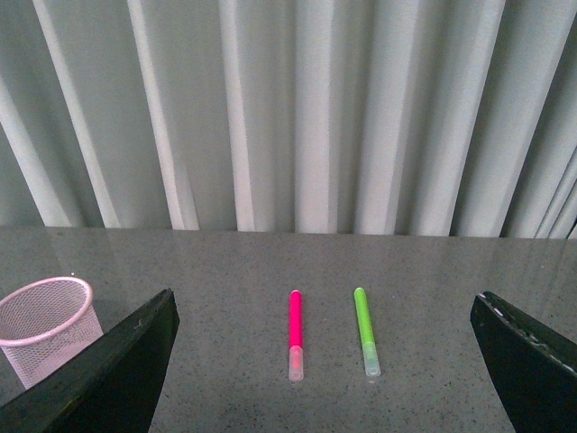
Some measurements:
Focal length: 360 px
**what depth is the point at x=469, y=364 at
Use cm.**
About 39.6 centimetres.

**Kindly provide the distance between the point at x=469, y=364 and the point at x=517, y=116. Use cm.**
About 36.6 centimetres.

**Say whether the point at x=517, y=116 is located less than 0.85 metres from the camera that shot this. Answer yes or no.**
Yes.

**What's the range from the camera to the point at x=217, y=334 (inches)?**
About 17.3 inches.

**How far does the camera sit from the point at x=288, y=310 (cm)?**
About 47.5 centimetres.

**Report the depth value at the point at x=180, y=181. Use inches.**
About 24.1 inches.

